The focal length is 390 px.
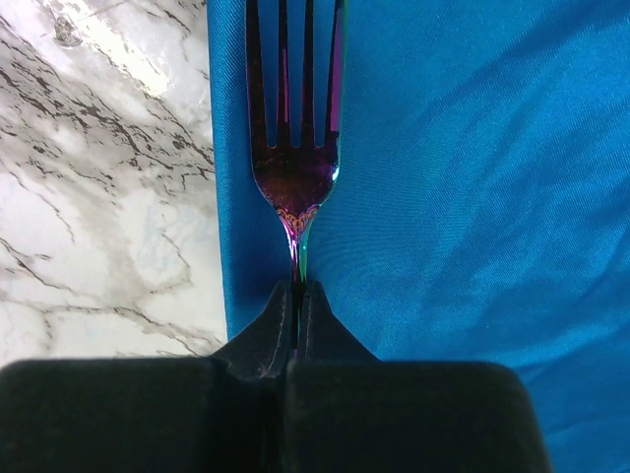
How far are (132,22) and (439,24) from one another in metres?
0.085

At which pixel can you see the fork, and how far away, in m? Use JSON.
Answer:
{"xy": [294, 148], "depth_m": 0.113}

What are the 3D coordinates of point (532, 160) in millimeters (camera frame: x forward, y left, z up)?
(126, -71, 26)

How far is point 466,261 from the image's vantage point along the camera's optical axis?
0.147 meters

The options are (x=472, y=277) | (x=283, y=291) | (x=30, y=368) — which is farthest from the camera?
(x=472, y=277)

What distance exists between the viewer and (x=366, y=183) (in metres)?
0.130

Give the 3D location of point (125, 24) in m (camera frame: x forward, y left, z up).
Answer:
(0.106, 0.053, 0.059)

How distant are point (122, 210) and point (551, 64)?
14.5 cm

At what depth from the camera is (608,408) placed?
0.635 ft

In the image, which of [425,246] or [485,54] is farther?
[425,246]

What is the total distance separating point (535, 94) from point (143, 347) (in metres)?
0.177

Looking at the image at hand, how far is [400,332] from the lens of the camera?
16.4 cm

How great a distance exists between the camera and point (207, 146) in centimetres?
12.4

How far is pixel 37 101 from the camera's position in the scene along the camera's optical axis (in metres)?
0.115

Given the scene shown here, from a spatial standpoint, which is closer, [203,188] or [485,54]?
[485,54]

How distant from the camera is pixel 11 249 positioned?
0.463ft

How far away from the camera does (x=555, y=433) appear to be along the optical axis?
0.204m

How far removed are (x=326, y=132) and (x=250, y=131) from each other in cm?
2.2
